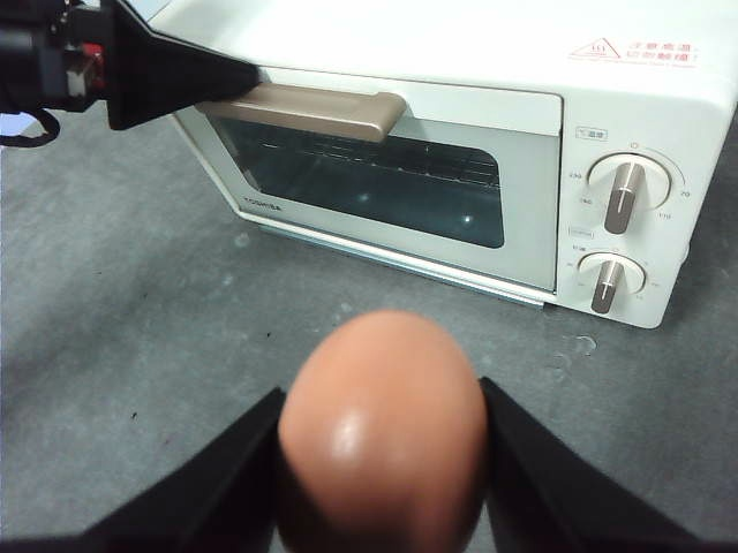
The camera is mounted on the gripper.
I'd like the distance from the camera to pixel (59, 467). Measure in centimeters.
about 41.0 centimeters

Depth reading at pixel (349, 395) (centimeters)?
about 9.2 centimeters

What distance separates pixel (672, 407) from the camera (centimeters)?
about 32.9 centimeters

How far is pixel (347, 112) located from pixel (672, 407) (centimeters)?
about 26.9 centimeters

